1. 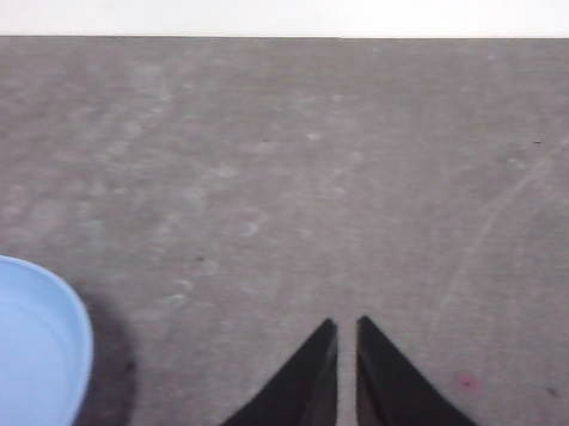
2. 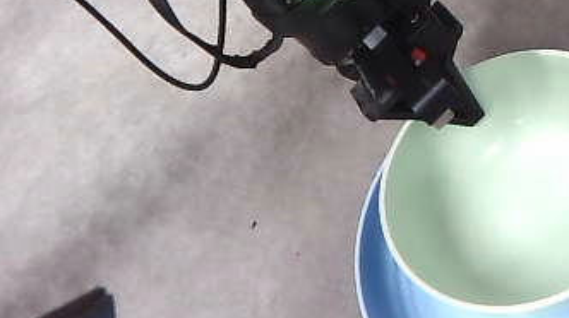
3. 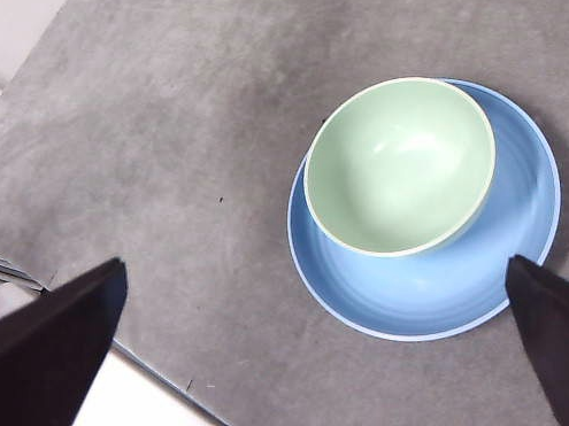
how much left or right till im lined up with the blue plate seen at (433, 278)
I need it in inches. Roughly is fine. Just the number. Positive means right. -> +3
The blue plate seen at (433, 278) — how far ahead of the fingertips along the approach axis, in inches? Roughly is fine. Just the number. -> 8
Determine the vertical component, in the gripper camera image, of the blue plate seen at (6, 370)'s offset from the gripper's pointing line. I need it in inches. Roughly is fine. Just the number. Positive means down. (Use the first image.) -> +4
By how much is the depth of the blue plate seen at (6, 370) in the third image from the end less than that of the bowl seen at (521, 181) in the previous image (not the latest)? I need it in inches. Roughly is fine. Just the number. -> 6
